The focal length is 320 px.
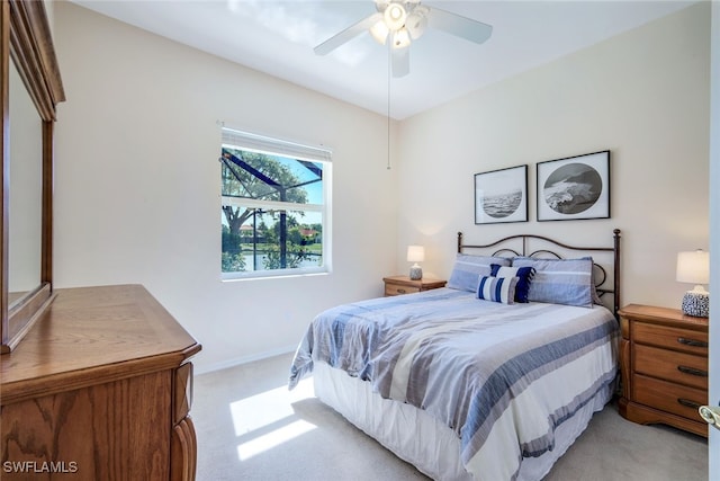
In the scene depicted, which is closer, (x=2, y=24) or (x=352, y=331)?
(x=2, y=24)

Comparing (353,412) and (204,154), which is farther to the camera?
(204,154)

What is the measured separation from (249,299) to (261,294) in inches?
5.2

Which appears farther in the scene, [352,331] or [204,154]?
[204,154]

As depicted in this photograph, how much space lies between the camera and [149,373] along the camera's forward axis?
0.64 m

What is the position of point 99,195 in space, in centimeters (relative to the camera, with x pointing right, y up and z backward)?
(-199, 34, -247)

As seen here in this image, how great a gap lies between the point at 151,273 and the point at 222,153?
127 centimetres

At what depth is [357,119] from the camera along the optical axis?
411cm

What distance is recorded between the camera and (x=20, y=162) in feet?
3.05

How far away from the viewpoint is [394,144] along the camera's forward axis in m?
4.57

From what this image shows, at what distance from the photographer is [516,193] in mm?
3291

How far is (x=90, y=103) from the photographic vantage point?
243cm

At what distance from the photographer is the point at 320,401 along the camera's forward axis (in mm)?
2430

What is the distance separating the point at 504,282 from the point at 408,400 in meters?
1.51

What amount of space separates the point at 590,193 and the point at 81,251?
4107 millimetres

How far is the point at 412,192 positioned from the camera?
14.5ft

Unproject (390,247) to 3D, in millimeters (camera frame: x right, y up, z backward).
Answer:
(434, -95, -4531)

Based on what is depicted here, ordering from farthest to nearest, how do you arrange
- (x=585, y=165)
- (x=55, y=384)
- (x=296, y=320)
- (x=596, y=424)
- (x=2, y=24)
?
(x=296, y=320) → (x=585, y=165) → (x=596, y=424) → (x=2, y=24) → (x=55, y=384)

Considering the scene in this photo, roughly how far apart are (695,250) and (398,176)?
3108mm

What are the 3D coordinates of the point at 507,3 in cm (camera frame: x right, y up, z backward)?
(104, 166, -227)

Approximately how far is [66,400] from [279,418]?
187cm

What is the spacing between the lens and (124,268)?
255cm

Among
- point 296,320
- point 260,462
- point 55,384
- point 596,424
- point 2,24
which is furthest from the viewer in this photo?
point 296,320
